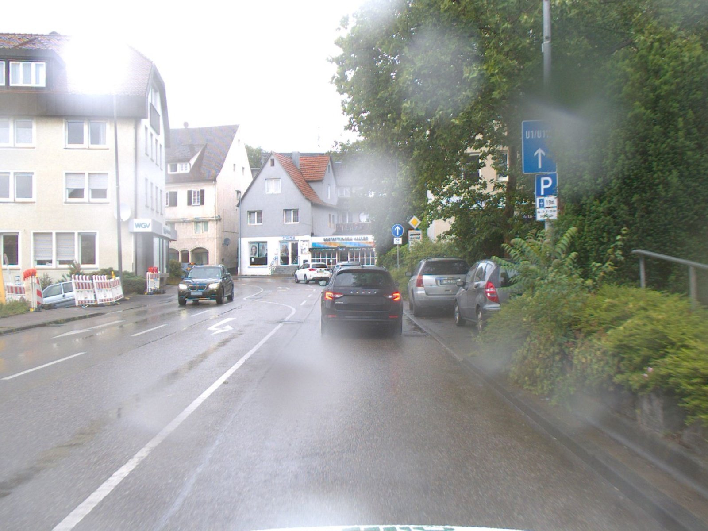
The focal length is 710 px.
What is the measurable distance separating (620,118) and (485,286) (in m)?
4.12

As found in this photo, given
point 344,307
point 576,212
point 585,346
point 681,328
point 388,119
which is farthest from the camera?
point 388,119

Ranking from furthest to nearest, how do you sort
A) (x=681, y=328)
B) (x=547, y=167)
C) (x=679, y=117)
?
(x=547, y=167), (x=679, y=117), (x=681, y=328)

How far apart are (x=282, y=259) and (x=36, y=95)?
114 feet

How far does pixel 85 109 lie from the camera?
3777 centimetres

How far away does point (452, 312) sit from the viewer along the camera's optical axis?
21790mm

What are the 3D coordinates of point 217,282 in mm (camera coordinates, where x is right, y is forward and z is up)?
(-5500, 28768, -655)

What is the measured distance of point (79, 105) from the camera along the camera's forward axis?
37.8m

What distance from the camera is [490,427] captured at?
6.78m

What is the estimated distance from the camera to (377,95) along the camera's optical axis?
17.2 metres

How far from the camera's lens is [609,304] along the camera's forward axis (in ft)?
23.1

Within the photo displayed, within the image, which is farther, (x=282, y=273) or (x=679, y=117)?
(x=282, y=273)

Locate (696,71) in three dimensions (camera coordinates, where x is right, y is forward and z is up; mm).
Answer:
(4624, 9587, 2495)

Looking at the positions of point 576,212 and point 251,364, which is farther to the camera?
point 251,364

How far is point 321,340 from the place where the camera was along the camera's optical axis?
1421cm

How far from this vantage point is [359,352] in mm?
12196

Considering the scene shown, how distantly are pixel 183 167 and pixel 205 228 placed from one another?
6724 mm

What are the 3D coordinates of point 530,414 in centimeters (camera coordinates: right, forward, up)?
(182, 736, -147)

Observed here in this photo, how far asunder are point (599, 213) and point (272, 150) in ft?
205

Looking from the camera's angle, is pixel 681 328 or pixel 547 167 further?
pixel 547 167

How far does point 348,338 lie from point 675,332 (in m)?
9.78

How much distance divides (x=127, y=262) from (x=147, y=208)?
3337mm

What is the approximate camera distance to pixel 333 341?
14.2 metres
